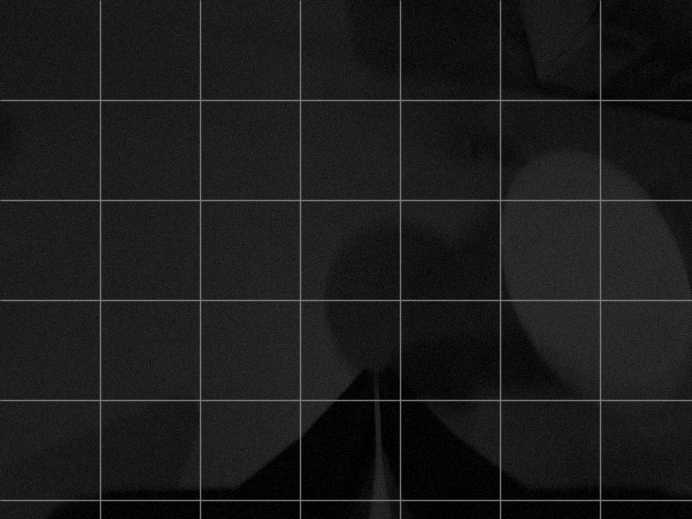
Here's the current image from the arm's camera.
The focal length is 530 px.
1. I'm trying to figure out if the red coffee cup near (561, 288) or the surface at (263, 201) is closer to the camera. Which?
The red coffee cup near (561, 288).
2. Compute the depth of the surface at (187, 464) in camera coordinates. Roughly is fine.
20 centimeters.
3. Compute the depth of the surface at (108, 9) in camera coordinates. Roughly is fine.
25 centimeters.
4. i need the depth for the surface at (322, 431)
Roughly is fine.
10 centimeters.
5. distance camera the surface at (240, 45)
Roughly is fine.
27 centimeters.
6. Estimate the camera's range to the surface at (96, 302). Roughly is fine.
21 centimeters.
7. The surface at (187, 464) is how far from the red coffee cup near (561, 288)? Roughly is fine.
15 centimeters.
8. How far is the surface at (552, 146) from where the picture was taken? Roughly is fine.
33 centimeters.
